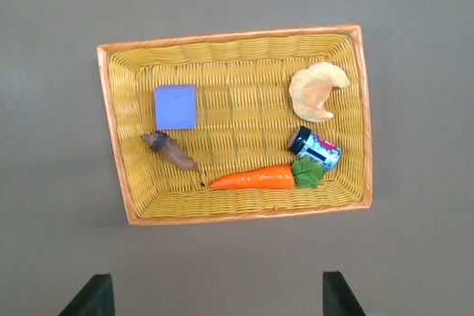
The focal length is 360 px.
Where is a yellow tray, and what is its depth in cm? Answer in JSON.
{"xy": [242, 72], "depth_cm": 58.7}
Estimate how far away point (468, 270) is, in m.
0.643
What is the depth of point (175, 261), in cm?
64.0
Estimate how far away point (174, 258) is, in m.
0.640
